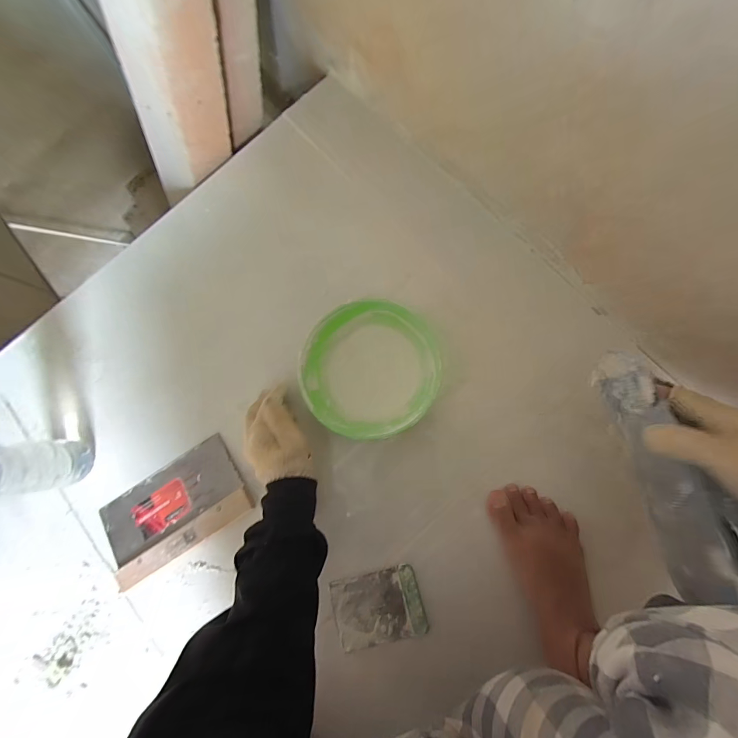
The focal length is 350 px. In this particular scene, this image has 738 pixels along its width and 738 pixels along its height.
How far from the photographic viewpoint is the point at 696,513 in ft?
0.909

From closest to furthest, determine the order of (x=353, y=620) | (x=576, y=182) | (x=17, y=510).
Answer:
(x=576, y=182) → (x=353, y=620) → (x=17, y=510)

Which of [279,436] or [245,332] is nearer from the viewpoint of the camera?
[279,436]

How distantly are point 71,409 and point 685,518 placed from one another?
0.739 m

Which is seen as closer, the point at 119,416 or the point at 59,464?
the point at 59,464

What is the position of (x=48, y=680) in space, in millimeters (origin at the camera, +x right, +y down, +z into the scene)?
(-412, 401, 445)

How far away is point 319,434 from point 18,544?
455mm

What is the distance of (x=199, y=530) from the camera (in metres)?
0.450

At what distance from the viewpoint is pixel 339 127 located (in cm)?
54.2

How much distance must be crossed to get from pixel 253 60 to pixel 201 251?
27.9 cm

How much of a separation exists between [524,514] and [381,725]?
0.282 meters

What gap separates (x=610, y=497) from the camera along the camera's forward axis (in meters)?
0.435

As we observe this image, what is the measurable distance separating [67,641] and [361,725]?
0.398 meters

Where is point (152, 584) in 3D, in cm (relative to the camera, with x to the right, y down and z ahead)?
(-27.9, 27.7, 44.5)

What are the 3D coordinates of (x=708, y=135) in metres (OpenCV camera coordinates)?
(0.239, -0.165, 0.244)

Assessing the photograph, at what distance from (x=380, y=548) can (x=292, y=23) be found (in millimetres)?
796

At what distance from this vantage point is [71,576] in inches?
19.43

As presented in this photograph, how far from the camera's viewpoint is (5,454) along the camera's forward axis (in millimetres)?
373

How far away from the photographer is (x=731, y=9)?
0.657 ft

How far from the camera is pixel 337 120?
54.3 centimetres

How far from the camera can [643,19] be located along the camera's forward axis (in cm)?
23.0

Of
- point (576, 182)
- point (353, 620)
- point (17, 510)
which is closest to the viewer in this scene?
point (576, 182)

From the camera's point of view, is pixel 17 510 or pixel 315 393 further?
pixel 17 510
